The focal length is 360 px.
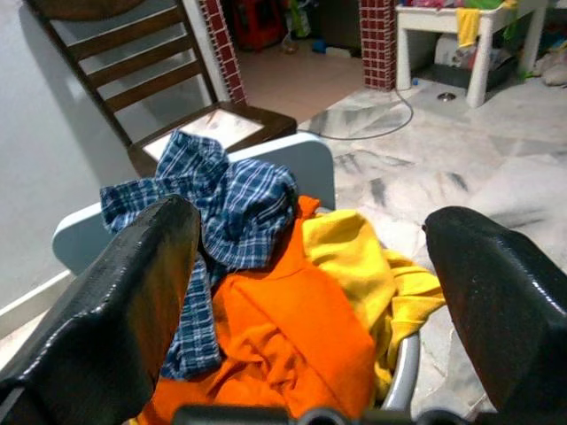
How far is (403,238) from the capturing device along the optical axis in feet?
3.642

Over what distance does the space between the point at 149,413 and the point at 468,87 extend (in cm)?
177.2

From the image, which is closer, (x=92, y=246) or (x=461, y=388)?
(x=92, y=246)

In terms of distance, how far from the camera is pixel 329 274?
0.342 metres

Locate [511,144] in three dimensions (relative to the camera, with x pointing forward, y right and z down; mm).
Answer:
(1312, 840, -246)

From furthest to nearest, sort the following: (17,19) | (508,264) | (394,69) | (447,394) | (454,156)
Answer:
(394,69) → (454,156) → (17,19) → (447,394) → (508,264)

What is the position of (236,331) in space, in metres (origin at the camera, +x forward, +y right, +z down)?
(0.327, -0.044, 0.110)

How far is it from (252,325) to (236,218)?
10.3 cm

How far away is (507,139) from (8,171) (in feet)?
5.477

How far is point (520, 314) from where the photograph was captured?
6.3cm

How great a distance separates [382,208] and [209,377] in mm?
994

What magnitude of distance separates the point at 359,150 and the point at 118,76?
3.036 feet

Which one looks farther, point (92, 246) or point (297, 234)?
point (92, 246)

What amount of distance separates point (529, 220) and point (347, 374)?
3.379 ft

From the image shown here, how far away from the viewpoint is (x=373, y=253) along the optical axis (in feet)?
1.167

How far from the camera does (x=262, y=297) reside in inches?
12.73

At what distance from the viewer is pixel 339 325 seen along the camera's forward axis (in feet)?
1.009

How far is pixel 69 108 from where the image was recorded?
3.421 feet

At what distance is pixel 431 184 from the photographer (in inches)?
49.27

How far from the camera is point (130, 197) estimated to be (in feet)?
1.420

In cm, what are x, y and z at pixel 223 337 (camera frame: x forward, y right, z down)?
(32.9, -5.6, 11.7)

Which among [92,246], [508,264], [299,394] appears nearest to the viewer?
[508,264]

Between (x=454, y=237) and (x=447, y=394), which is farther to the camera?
(x=447, y=394)
